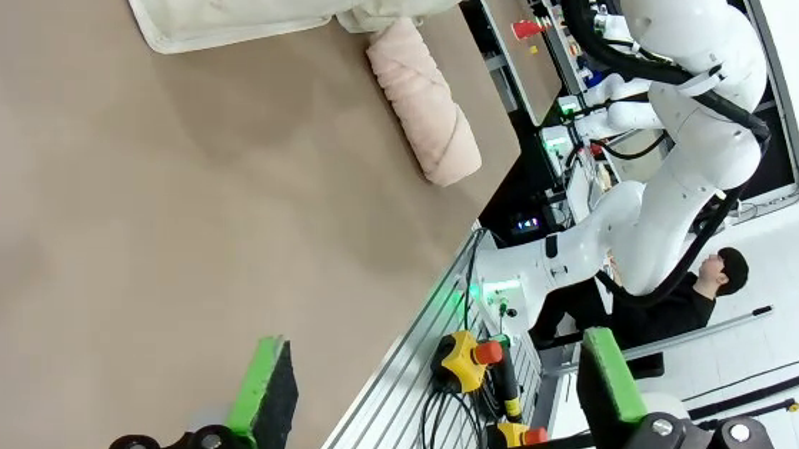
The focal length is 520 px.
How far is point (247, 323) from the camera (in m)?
0.346
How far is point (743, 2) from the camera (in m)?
3.484
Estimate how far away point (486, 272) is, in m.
1.071
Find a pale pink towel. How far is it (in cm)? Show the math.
Location: (423, 102)
Edges: (386, 29), (461, 179)
Apparent size = sqrt((461 - 386)**2 + (179 - 29)**2) = 168 px
Real size ~ 20.9 cm
Depth = focal length * real size / apparent size = 520 * 20.9 / 168 = 64.7 cm
